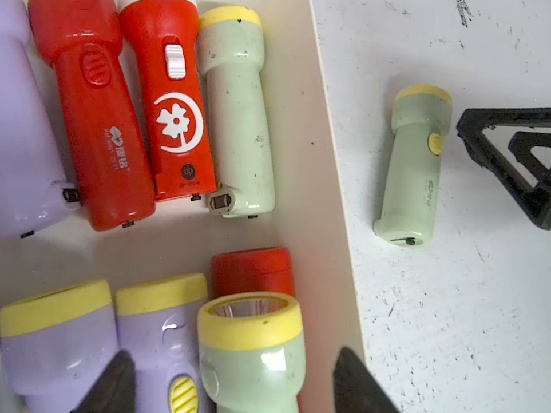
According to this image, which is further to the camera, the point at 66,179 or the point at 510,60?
the point at 510,60

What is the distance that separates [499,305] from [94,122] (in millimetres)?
362

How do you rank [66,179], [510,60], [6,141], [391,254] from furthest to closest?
[510,60]
[391,254]
[66,179]
[6,141]

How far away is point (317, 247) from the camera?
211mm

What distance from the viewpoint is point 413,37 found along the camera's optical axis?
1.293ft

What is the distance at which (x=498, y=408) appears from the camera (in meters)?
0.35

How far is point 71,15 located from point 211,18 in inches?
3.21

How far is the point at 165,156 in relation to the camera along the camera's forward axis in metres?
0.20

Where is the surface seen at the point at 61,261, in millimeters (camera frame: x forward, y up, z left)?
(192, -26, 110)

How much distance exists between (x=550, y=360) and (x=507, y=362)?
0.06 metres

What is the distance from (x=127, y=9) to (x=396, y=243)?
0.25 meters

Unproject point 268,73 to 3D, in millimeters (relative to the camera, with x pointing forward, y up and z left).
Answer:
(243, 82, 5)

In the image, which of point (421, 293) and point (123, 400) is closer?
point (123, 400)

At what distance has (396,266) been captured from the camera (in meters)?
0.32

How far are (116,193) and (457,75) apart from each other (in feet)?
1.25

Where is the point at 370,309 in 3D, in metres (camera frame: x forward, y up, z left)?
(0.299, -0.066, -0.065)

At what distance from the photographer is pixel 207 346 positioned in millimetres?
161

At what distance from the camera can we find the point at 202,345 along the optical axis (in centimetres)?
16.4

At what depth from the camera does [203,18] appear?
0.22 metres

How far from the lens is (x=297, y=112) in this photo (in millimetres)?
223

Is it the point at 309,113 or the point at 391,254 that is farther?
the point at 391,254

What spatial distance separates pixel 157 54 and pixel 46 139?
0.237 ft

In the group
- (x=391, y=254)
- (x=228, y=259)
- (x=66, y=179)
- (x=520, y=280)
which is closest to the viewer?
(x=66, y=179)
